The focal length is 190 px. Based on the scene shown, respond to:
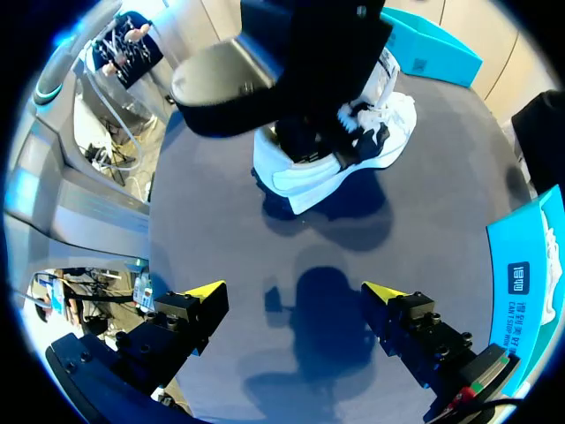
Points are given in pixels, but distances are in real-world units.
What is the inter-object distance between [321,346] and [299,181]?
21.8 centimetres

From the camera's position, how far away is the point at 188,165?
31.3cm

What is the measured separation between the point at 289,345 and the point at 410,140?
0.39 metres

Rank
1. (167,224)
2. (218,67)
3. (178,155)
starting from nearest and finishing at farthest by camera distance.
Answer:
(218,67) → (167,224) → (178,155)

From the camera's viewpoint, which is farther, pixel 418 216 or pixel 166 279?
pixel 166 279

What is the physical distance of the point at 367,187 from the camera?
0.830 feet

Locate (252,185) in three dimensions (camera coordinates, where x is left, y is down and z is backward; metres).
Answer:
(0.065, -0.048, -0.279)

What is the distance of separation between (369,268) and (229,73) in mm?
248

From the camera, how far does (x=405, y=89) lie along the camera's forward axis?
0.29 m

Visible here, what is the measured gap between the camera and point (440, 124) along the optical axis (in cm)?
26.1

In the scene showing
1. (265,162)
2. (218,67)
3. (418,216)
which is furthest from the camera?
(418,216)

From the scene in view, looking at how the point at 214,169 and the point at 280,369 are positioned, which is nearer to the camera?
the point at 280,369

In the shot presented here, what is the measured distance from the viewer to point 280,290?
23.6cm

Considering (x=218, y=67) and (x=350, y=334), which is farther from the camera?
(x=350, y=334)

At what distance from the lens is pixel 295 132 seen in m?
0.15

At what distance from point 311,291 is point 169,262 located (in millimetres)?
249

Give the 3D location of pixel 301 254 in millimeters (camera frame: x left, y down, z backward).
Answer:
(-9, 50, -244)

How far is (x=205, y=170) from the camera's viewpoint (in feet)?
0.99

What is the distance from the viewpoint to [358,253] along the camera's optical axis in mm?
233

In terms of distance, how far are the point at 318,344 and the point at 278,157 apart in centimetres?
23.9

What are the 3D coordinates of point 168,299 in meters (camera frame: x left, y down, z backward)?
(0.058, 0.038, -0.065)

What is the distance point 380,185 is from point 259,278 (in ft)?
0.72

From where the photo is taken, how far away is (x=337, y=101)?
0.303 feet
